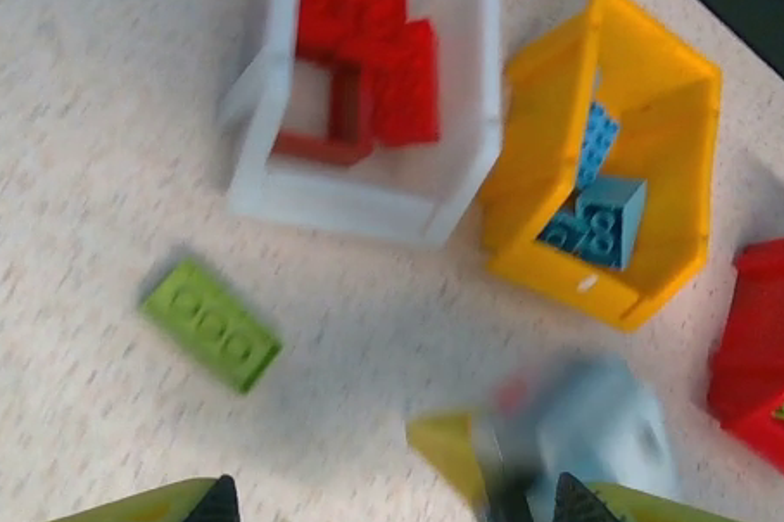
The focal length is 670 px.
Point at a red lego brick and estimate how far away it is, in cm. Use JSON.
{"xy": [406, 87], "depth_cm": 34.9}
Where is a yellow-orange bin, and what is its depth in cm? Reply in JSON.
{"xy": [651, 82], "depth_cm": 45.3}
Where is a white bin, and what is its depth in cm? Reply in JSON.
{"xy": [436, 180], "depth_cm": 35.9}
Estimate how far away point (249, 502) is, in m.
0.321
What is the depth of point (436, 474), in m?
0.375
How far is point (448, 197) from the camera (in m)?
0.346
